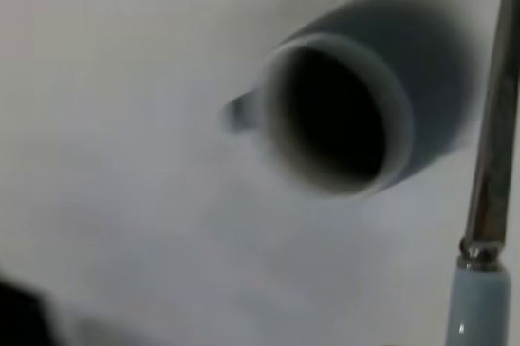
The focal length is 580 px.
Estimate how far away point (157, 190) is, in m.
0.512
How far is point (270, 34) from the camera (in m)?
0.372
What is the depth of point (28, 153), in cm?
60.7
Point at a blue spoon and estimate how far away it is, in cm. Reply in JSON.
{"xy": [475, 333], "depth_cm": 10.5}
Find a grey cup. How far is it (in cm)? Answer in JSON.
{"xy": [436, 67], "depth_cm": 30.1}
